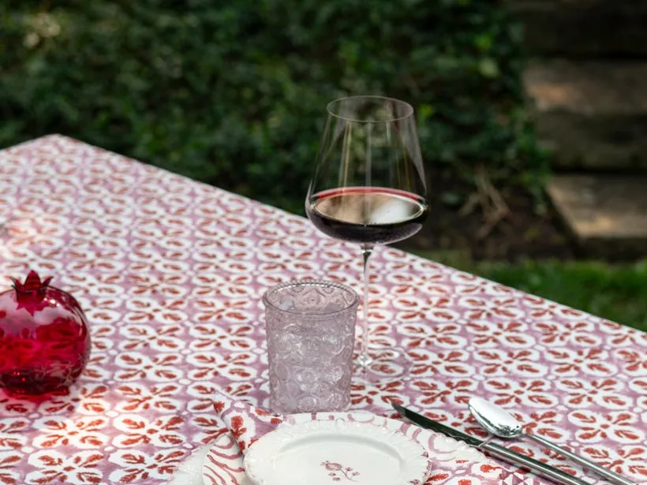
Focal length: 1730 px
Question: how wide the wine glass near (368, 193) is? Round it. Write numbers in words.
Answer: Ten centimetres

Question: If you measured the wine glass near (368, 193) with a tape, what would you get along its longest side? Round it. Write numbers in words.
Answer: Twenty-four centimetres

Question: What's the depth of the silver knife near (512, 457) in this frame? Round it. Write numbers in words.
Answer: One hundred thirty-nine centimetres

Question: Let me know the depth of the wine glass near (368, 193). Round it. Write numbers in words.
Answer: One hundred forty-nine centimetres

